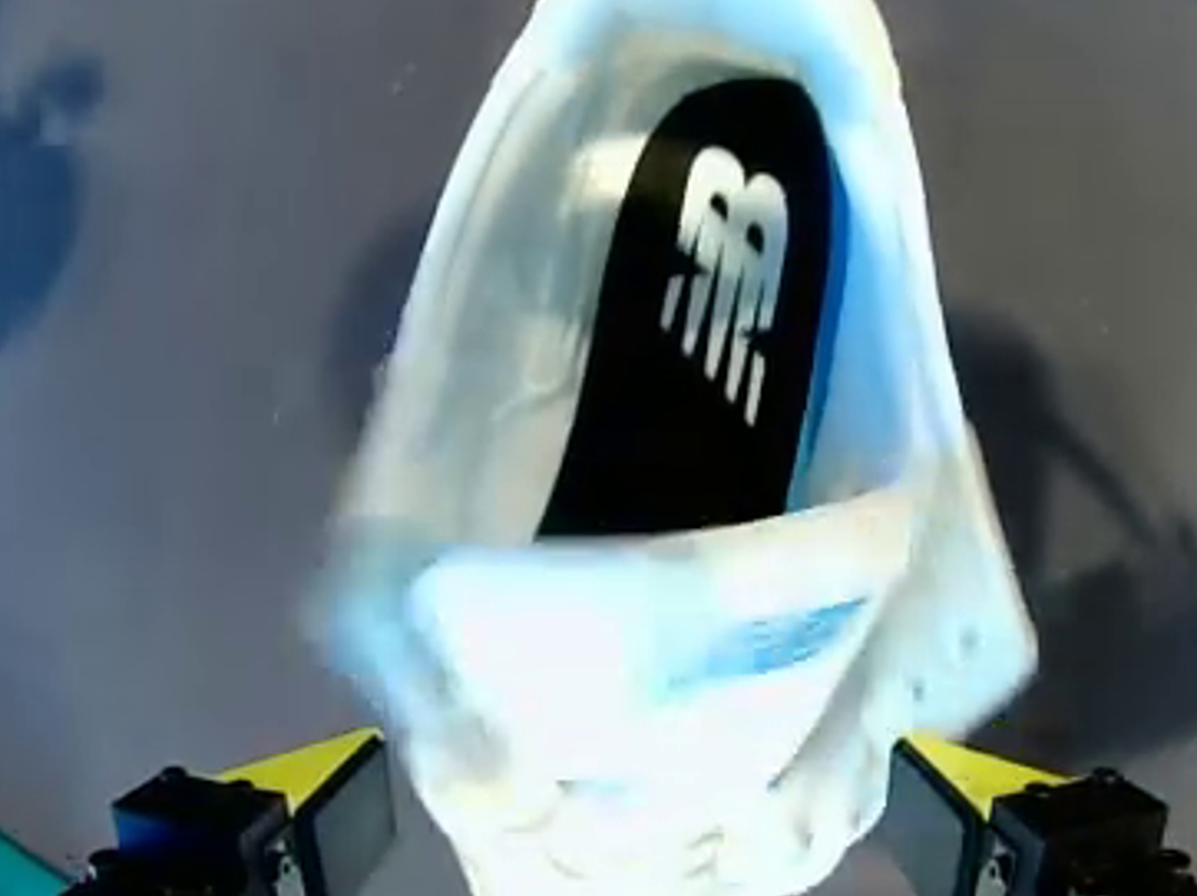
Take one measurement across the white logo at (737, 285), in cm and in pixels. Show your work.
Physical size ~ 2.4 cm
Opposite edges: (672, 274), (776, 292)
Size in the image = sqrt((776 - 672)**2 + (292 - 274)**2) = 106 px
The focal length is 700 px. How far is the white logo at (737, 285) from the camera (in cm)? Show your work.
Depth = focal length * physical size / size in the image = 700 * 2.4 / 106 = 15.8 cm
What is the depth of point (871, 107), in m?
0.098
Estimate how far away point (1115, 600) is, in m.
0.208
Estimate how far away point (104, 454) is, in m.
0.202
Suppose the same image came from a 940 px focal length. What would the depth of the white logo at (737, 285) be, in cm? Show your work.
Depth = focal length * physical size / size in the image = 940 * 2.4 / 106 = 21.3 cm
